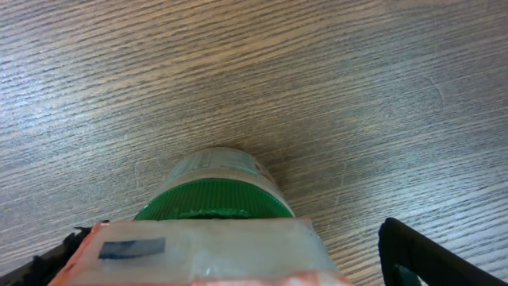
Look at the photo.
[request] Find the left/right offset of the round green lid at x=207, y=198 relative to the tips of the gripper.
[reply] Approximately 14 millimetres left.
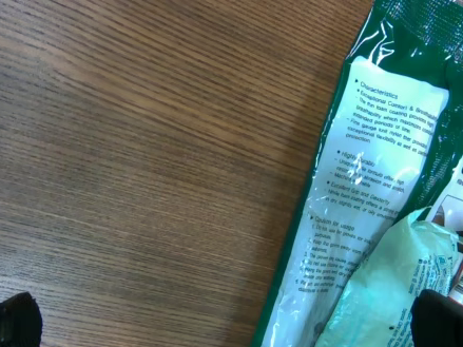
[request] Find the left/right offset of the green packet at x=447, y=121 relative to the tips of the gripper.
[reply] Approximately 106 millimetres right.
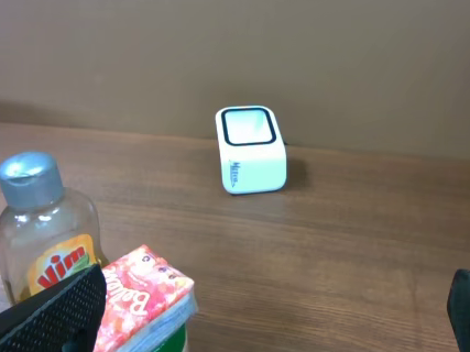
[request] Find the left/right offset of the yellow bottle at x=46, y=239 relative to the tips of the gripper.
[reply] Approximately 142 millimetres left.
